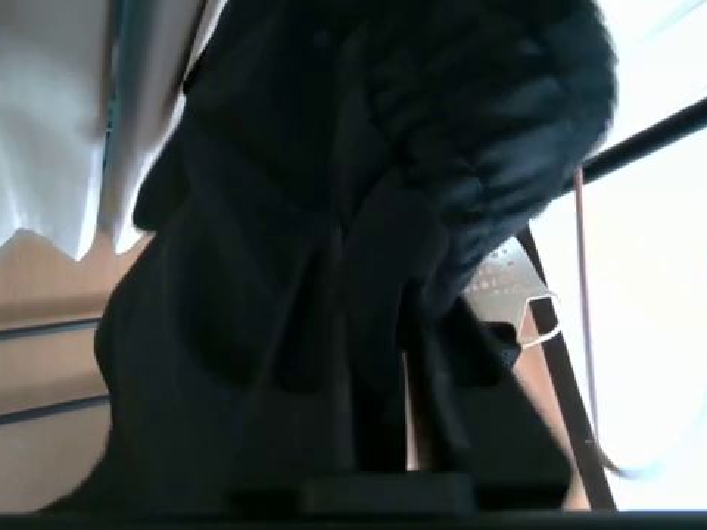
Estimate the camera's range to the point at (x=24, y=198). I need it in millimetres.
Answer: approx. 891 millimetres
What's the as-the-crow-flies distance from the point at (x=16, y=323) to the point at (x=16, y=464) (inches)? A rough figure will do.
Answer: approx. 11 inches
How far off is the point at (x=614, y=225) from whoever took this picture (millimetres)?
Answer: approx. 1484 millimetres
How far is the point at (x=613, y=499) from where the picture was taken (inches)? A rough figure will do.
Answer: approx. 61 inches
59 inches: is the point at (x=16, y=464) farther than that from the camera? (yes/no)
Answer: no
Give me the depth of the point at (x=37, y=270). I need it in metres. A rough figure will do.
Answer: approx. 1.02 metres
